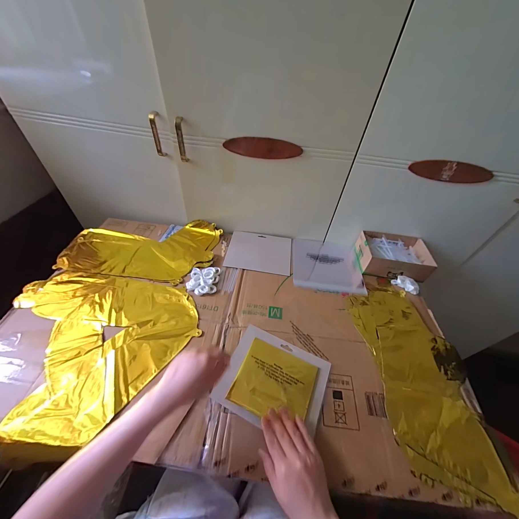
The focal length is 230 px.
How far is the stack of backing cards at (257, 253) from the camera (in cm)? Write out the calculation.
Edge pixels: (227, 248), (291, 257)
Actual size ≈ 19.8 cm
Size in pixels = √((291 - 227)² + (257 - 248)²) = 65 px
Depth = focal length × actual size / size in pixels = 230 × 19.8 / 65 = 70.1 cm
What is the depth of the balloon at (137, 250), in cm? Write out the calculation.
Edge pixels: (53, 266), (213, 254)
Actual size ≈ 47.1 cm
Size in pixels = √((213 - 53)² + (266 - 254)²) = 160 px
Depth = focal length × actual size / size in pixels = 230 × 47.1 / 160 = 67.7 cm
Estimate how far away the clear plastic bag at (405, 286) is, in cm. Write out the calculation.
Edge pixels: (391, 279), (419, 293)
Actual size ≈ 8.6 cm
Size in pixels = √((419 - 391)² + (293 - 279)²) = 31 px
Depth = focal length × actual size / size in pixels = 230 × 8.6 / 31 = 63.8 cm
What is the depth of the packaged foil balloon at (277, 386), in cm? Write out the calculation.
Edge pixels: (214, 385), (314, 434)
Actual size ≈ 22.0 cm
Size in pixels = √((314 - 214)² + (434 - 385)²) = 111 px
Depth = focal length × actual size / size in pixels = 230 × 22.0 / 111 = 45.6 cm
